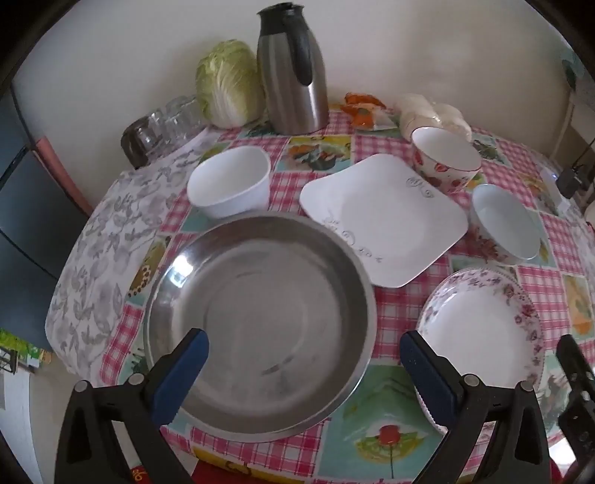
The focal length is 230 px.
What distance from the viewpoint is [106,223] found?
0.378 metres

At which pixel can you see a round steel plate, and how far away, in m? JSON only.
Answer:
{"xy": [261, 321], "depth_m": 0.220}

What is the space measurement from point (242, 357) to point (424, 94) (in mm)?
672

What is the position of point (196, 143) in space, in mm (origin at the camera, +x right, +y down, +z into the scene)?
(-243, -241, 480)

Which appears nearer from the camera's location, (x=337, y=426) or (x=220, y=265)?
(x=337, y=426)

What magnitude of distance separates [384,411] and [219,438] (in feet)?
0.516

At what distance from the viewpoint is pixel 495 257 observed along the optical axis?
7.42 inches

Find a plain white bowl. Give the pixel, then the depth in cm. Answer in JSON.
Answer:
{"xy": [231, 181], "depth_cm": 33.3}

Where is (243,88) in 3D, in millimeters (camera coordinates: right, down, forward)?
(-109, -316, 384)

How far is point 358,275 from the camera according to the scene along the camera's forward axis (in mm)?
202

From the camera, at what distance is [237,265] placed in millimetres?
264

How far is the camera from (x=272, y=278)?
247 mm

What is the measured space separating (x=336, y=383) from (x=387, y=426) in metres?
0.068

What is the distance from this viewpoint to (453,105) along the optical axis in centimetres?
42.7

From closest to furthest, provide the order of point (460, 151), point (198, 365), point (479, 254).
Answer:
1. point (198, 365)
2. point (479, 254)
3. point (460, 151)

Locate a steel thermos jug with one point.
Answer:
[294,70]

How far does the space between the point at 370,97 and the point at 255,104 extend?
0.253 metres

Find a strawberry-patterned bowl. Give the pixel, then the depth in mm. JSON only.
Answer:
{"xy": [446, 158], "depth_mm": 295}

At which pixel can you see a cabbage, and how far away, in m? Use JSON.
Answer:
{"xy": [229, 82], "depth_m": 0.359}

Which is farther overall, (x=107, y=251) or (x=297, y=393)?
(x=107, y=251)

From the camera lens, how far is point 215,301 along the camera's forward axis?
0.788 ft

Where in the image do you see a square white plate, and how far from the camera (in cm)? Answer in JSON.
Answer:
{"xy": [384, 220], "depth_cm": 26.5}

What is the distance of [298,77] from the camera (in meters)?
0.292
